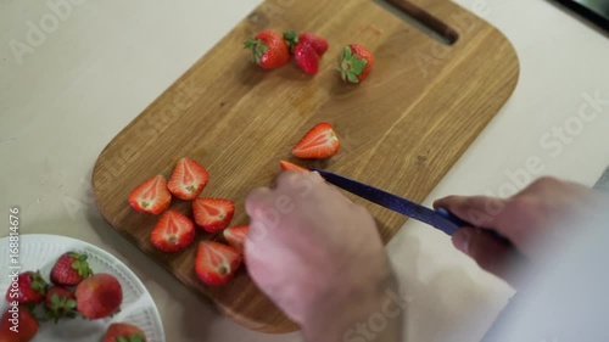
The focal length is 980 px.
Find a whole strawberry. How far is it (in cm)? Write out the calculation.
Position in the image: (269, 50)
Edges: (247, 40), (289, 61)
Span in the image = sqrt((289 - 247)**2 + (61 - 40)**2) = 47 px
Real span ~ 4.2 cm
Distance = focal length * real span / span in the image = 980 * 4.2 / 47 = 87.6 cm
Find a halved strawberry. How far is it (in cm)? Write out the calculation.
Position in the image: (318, 143)
Edges: (292, 153), (335, 135)
Span in the image = sqrt((335 - 292)**2 + (153 - 135)**2) = 47 px
Real span ~ 4.0 cm
Distance = focal length * real span / span in the image = 980 * 4.0 / 47 = 83.4 cm
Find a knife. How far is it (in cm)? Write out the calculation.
Position in the image: (402, 206)
Edges: (312, 169), (509, 242)
Span in the image = sqrt((509 - 312)**2 + (242 - 169)**2) = 210 px
Real span ~ 16.8 cm
Distance = focal length * real span / span in the image = 980 * 16.8 / 210 = 78.4 cm
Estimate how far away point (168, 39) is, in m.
0.940
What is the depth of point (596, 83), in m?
0.924
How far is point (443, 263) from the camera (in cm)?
82.1
